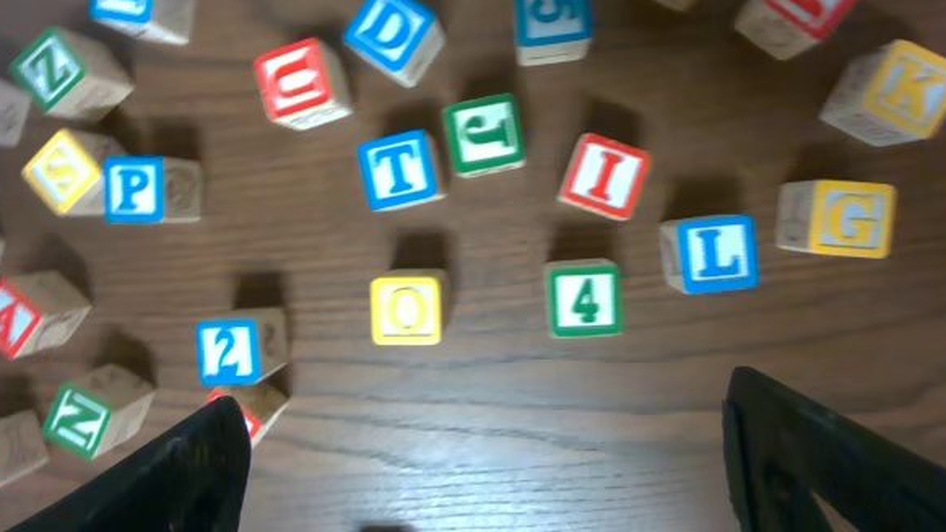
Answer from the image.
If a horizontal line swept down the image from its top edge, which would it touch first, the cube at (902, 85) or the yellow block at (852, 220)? the cube
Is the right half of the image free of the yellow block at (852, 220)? no
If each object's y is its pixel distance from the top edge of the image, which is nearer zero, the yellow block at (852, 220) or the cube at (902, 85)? the cube
